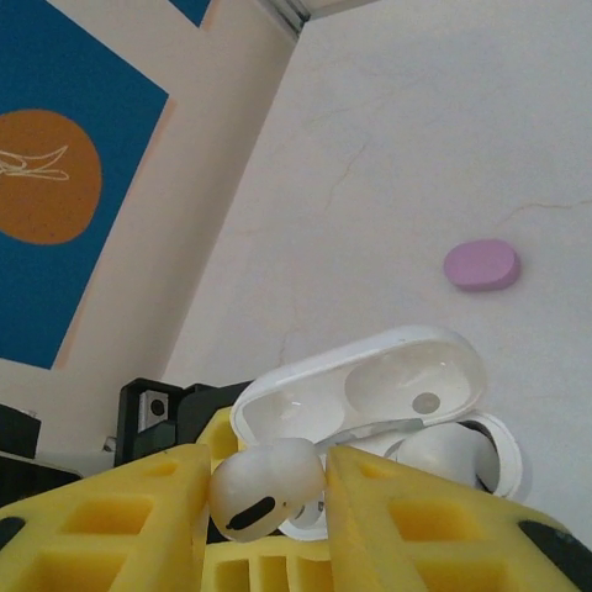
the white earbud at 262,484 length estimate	22 mm
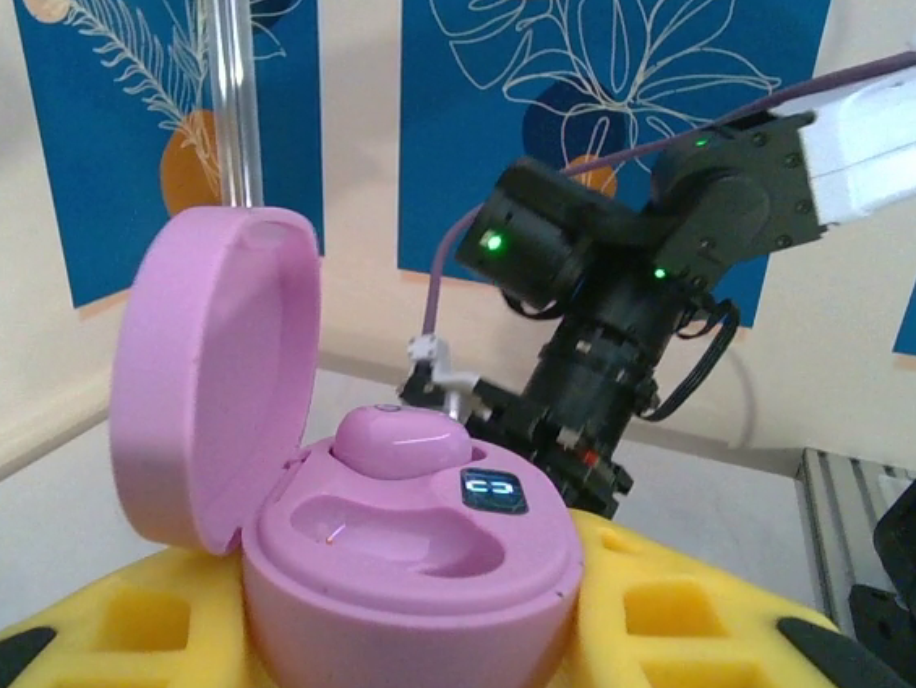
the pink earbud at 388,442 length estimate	20 mm
